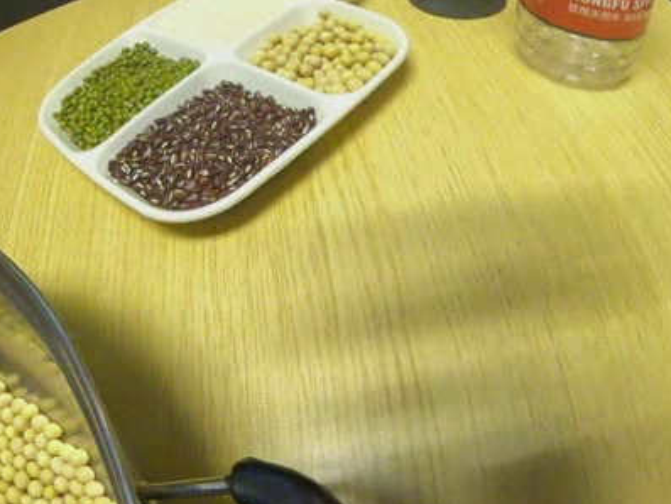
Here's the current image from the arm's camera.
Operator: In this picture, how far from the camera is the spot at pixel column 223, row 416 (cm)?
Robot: 16.2
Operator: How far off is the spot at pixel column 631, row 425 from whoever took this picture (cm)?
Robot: 14.0
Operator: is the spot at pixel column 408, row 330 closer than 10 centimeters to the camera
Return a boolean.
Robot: false
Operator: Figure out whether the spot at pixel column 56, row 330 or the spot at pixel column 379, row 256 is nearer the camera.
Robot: spot at pixel column 56, row 330
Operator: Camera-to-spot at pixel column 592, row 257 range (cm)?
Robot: 17.4
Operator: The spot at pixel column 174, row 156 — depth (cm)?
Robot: 21.5
